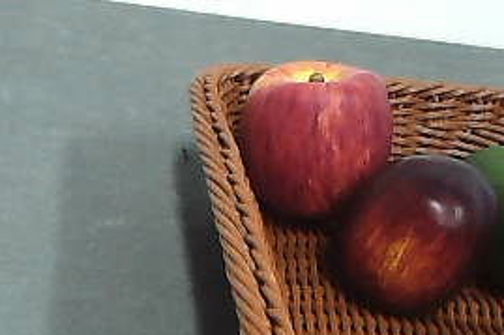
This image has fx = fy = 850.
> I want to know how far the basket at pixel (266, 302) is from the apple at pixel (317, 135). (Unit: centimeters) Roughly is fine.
I get 13 cm.
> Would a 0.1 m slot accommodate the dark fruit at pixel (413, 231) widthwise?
yes
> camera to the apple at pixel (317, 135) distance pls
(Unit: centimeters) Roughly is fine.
Roughly 37 cm.
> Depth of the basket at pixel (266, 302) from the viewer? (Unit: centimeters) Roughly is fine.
Estimated at 26 cm.
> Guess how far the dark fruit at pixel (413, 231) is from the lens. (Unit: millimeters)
Estimated at 328 mm.
